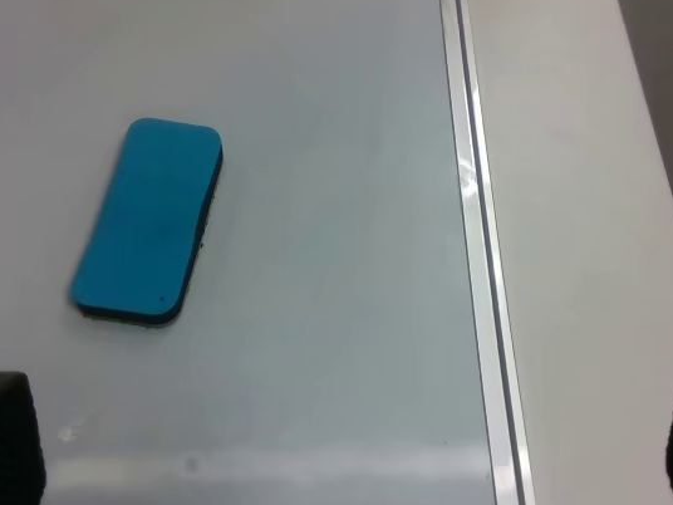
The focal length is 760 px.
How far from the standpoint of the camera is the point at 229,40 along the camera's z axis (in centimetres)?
48.0

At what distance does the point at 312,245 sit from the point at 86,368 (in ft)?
0.418

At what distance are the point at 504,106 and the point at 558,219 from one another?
3.33 inches

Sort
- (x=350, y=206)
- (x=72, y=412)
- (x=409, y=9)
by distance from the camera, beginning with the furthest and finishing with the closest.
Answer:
1. (x=409, y=9)
2. (x=350, y=206)
3. (x=72, y=412)

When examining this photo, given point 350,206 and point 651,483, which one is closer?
point 651,483

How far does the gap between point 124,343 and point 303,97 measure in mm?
183

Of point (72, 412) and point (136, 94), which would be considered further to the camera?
point (136, 94)

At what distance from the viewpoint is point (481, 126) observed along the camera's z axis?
457 mm

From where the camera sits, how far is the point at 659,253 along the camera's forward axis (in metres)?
0.421

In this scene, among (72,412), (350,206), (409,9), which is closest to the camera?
(72,412)

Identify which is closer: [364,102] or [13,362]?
[13,362]

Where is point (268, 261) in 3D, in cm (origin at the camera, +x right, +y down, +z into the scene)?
(-3.6, 0.5, 39.9)

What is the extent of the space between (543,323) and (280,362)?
13.5 cm

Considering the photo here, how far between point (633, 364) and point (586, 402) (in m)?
0.034

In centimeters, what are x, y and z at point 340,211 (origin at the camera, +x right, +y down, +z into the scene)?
(0.2, -2.2, 42.0)

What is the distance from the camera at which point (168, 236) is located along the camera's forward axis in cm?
38.5

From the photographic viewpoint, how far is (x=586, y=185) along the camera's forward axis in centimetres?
44.1

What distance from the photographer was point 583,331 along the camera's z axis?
39.2cm

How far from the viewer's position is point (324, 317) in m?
0.385

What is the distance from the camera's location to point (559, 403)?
0.370 metres

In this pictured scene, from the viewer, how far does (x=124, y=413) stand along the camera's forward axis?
35.1 cm

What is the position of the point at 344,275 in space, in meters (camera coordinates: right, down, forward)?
(0.004, 0.012, 0.398)

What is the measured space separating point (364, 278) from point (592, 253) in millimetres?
126
